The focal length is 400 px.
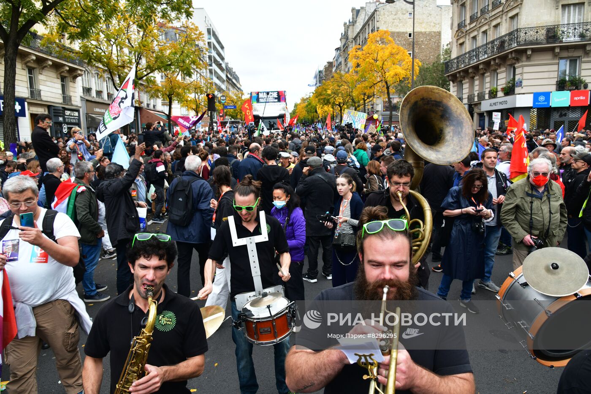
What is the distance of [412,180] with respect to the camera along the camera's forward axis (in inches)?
153

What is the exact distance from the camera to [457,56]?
3319 centimetres

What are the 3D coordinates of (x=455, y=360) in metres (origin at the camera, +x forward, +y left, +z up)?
(1.71, -0.69, -0.70)

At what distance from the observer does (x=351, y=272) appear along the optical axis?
15.5 feet

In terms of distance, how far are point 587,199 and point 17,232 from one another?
22.3 feet

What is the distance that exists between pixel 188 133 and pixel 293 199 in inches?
587

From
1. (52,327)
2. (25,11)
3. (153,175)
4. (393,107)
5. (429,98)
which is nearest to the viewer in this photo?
(52,327)

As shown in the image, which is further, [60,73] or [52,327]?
[60,73]

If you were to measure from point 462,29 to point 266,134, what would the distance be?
19.7 m

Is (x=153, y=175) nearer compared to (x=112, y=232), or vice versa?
(x=112, y=232)

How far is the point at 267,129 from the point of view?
3878 centimetres

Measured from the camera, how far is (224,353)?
436cm

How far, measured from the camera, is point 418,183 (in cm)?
403

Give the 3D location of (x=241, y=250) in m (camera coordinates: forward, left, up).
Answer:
(3.58, 0.48, -0.48)

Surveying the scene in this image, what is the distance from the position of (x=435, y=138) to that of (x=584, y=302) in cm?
202

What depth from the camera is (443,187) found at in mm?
6781

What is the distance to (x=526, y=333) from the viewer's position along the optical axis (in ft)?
11.3

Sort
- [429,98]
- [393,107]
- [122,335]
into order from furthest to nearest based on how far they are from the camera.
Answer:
[393,107] > [429,98] > [122,335]

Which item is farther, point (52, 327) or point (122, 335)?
point (52, 327)

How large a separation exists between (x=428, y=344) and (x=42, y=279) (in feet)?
9.42

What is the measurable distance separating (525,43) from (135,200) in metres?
27.0

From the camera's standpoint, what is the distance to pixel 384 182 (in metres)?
6.66

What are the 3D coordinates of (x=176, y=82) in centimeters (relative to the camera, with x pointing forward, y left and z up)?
(2711, 804, 774)
